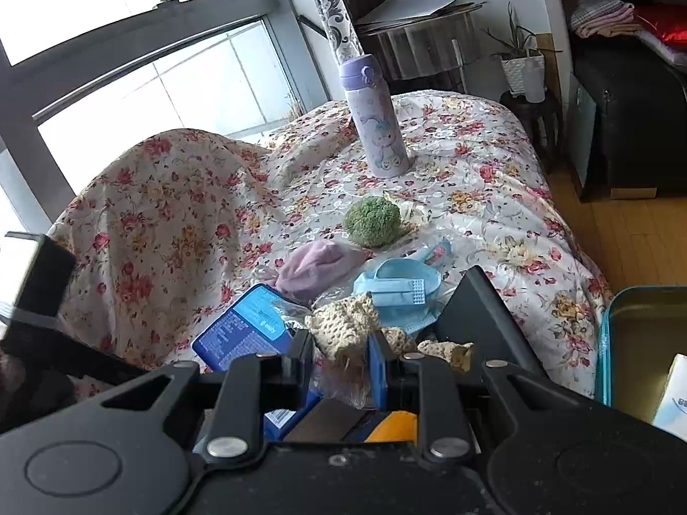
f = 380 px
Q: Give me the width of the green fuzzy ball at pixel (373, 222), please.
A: Approx. 6.6 cm
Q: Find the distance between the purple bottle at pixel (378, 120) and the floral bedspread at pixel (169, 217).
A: Approx. 32.6 cm
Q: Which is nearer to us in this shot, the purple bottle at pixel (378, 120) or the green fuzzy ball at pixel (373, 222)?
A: The green fuzzy ball
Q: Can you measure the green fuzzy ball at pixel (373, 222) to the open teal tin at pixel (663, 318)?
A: Approx. 31.5 cm
